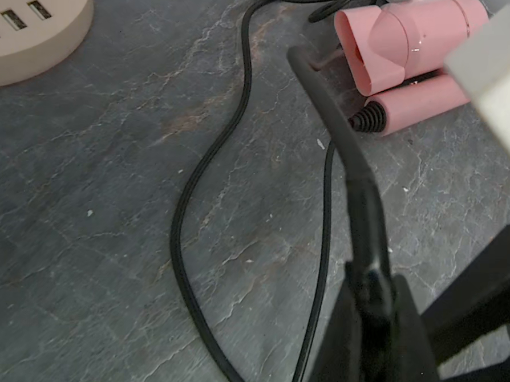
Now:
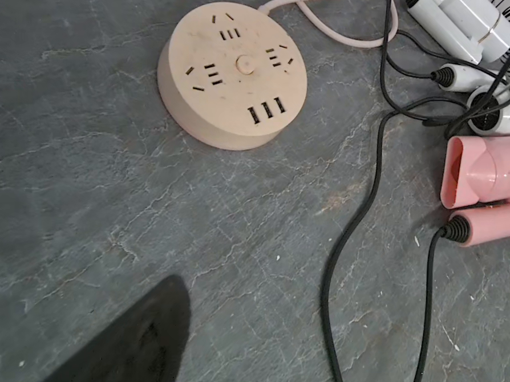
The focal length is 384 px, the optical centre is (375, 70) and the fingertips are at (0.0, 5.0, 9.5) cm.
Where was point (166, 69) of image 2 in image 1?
out of view
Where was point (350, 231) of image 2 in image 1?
[213, 154]
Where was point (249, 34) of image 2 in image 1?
out of view
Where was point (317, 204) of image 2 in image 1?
[153, 132]
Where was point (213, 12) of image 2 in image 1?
out of view
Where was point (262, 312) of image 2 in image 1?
[68, 288]
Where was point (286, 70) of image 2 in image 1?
out of view
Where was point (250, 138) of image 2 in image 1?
out of view
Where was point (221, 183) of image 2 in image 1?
out of view
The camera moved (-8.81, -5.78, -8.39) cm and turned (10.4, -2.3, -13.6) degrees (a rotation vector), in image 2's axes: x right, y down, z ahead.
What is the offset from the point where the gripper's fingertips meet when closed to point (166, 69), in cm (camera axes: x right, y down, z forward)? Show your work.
Match in image 1: out of view, so can't triangulate
Depth ≈ 26.3 cm
Right of the camera = (x − centre x) × depth ÷ focal length = (166 − 375) × 26.3 ÷ 384 = -14.3 cm
Down from the camera = (y − centre y) × depth ÷ focal length = (69 − 70) × 26.3 ÷ 384 = -0.1 cm
Offset = (right, down, depth) − fingertips = (-14.3, -0.1, 26.3) − (0.0, 5.0, 9.5) = (-14.3, -5.1, 16.8) cm
If I closed now, would that point be between the fingertips? no
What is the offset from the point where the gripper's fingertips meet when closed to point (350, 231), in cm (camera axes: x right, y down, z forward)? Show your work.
Match in image 1: (213, 154)
Lens distortion: small
Without the rotation = (213, 154) rotated by (-10.4, 2.3, 13.6) degrees = (200, 187)
Parallax in x = 200 − 350 = -150 px
Pixels from centre = 200 − 375 = -175 px
Depth = (focal length × move right − pixels from centre × move ahead) ÷ parallax = (384 × (-8.81) − (-175) × (-8.39)) ÷ (-150) = (-3383.04 − 1468.25) ÷ (-150) = -4851.29 ÷ (-150) = 32.3 cm
Right of the camera ≈ -2.1 cm
Down from the camera ≈ 12.7 cm
Offset = (right, down, depth) − fingertips = (-2.1, 12.7, 32.3) − (0.0, 5.0, 9.5) = (-2.1, 7.7, 22.8) cm
If I closed now, would that point be between the fingertips? no
